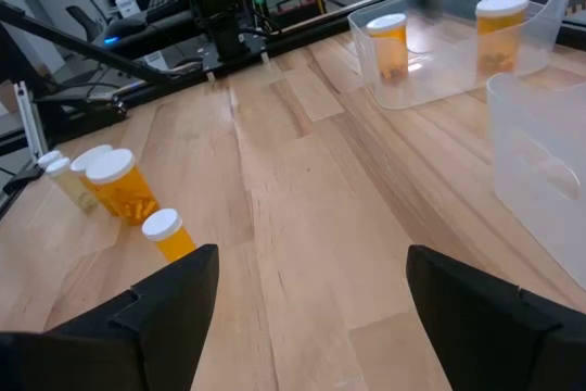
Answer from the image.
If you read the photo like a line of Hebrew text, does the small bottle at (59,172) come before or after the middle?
after
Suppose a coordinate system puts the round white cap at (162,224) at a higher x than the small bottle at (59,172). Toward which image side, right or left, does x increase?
right
